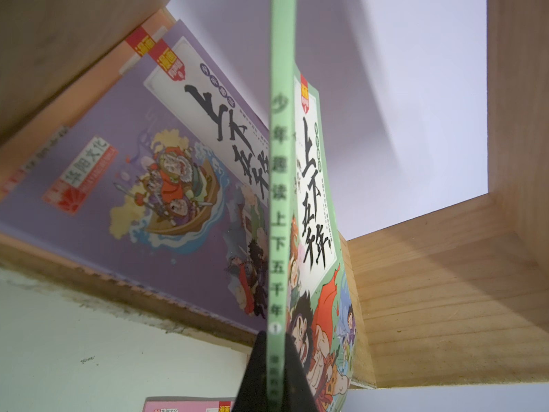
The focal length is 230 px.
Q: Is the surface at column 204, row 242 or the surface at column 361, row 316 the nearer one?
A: The surface at column 204, row 242.
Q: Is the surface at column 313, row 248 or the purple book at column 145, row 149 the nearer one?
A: The purple book at column 145, row 149.
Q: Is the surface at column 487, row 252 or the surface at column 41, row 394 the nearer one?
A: The surface at column 41, row 394.
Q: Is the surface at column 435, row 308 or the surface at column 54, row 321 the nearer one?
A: The surface at column 54, row 321.
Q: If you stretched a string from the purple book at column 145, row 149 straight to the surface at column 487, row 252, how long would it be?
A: 15.0 in.
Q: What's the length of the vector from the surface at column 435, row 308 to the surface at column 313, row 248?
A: 9.5 in.
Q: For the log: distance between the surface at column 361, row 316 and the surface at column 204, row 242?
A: 11.8 in.
